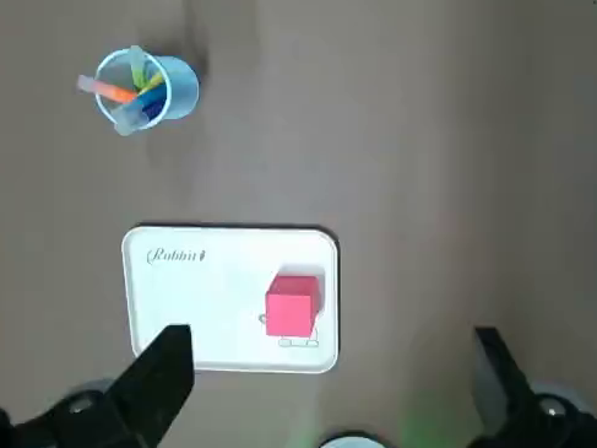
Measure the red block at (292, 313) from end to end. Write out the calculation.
True span ~ 7.8 cm
Opposite edges: (292, 276), (292, 335)
Apparent span = 335 - 276 = 59 px
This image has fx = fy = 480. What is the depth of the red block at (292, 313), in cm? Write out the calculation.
Distance = focal length * true span / apparent span = 480 * 7.8 / 59 = 63.5 cm
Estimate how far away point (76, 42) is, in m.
0.623
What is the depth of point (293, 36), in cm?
61.1
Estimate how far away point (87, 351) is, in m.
0.716
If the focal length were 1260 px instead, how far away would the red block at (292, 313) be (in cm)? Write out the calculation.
Distance = focal length * true span / apparent span = 1260 * 7.8 / 59 = 166.6 cm
